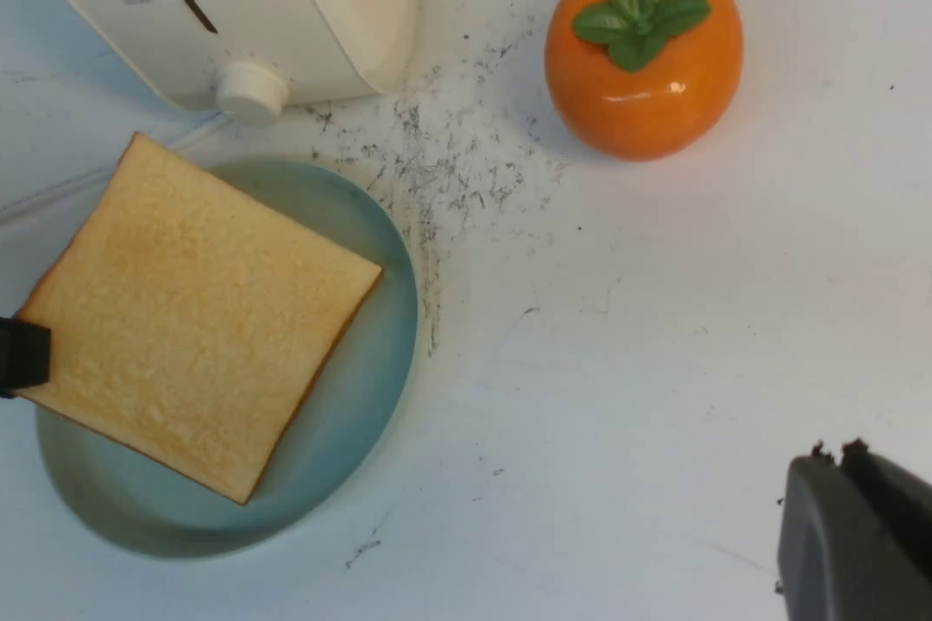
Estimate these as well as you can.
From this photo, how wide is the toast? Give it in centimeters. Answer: 12.1
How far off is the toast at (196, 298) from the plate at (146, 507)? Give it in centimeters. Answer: 9.9
